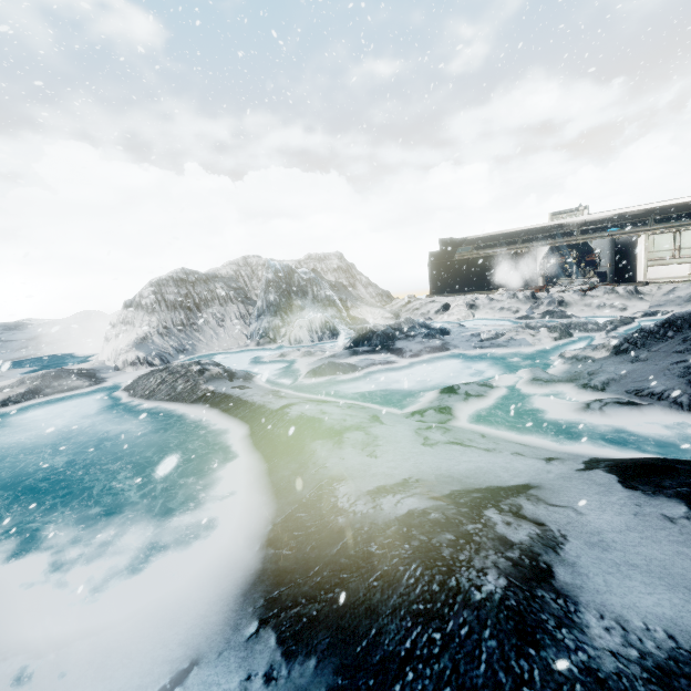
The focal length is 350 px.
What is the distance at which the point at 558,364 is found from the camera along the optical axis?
10.6 meters

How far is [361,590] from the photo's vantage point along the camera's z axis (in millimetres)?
3177

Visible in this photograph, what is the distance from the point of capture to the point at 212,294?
2406 cm

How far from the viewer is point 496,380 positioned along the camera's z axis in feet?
32.1

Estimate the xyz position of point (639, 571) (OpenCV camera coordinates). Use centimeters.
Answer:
(244, 188, 296)

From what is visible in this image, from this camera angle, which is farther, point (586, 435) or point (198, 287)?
point (198, 287)

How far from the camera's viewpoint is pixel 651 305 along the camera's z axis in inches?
689

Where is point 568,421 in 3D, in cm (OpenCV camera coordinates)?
(453, 154, 722)

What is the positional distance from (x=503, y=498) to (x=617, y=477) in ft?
5.24

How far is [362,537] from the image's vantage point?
384 centimetres

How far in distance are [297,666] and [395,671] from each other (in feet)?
2.72

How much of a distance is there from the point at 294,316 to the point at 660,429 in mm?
19084

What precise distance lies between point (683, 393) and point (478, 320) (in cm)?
1465

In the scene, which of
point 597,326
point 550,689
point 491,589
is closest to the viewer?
point 550,689

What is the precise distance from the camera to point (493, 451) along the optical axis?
567cm

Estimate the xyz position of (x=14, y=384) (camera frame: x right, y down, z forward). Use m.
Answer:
(-13.48, 1.60, 14.46)

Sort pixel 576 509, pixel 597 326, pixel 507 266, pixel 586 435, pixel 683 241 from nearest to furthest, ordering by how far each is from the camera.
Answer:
pixel 576 509, pixel 586 435, pixel 597 326, pixel 683 241, pixel 507 266

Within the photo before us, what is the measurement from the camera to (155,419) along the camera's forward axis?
34.2 ft

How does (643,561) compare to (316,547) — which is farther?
(316,547)

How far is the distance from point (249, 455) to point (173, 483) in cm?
147

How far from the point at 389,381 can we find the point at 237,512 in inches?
285

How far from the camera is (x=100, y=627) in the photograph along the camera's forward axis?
381 centimetres
